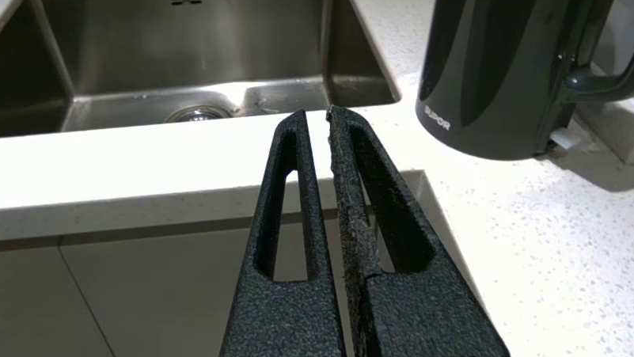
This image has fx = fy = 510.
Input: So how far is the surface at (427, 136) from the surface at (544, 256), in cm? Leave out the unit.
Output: 15
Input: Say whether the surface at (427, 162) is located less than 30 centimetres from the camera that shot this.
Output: no
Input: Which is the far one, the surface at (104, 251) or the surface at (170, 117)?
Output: surface at (170, 117)
